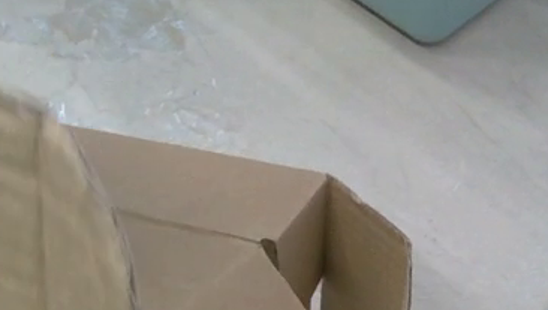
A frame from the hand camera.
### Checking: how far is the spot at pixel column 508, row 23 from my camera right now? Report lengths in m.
0.42 meters

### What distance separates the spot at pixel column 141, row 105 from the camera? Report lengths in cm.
38 centimeters

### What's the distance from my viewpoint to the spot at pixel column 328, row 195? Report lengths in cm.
21 centimeters

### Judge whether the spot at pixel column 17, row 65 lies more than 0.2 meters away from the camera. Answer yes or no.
Yes

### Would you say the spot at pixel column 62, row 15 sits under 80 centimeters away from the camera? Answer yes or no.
Yes

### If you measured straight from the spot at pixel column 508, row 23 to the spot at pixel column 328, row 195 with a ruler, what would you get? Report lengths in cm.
28 centimeters

